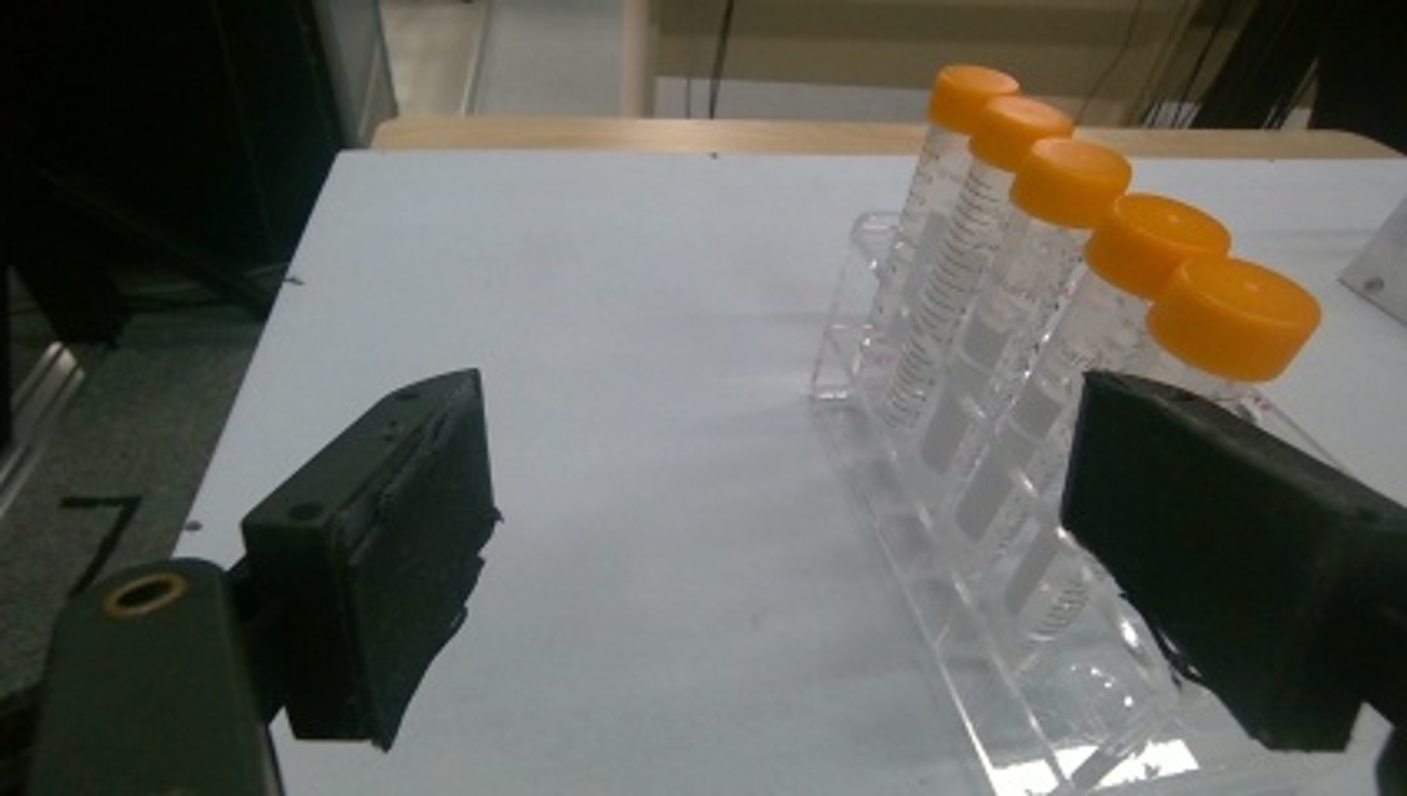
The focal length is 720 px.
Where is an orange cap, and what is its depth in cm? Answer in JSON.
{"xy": [1232, 316], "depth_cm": 10.7}
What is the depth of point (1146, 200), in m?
0.131
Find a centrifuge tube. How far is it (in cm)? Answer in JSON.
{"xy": [1017, 121], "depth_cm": 15.7}
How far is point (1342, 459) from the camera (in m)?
0.270
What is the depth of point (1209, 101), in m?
1.357
